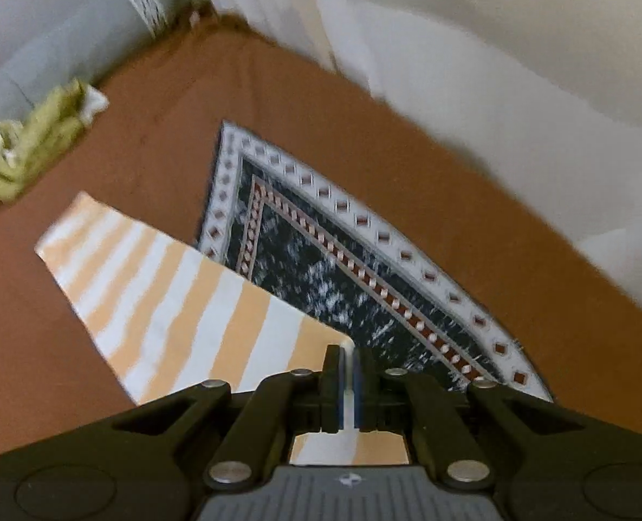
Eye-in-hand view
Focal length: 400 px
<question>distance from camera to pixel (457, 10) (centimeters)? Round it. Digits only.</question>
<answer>22</answer>
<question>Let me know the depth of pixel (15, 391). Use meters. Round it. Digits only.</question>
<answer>0.28</answer>
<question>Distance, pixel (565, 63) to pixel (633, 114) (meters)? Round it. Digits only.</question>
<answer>0.05</answer>
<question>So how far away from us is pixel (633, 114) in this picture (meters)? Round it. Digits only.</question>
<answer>0.15</answer>
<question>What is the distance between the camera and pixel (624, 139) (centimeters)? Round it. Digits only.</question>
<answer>17</answer>
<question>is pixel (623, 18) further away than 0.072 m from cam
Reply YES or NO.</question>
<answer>YES.</answer>
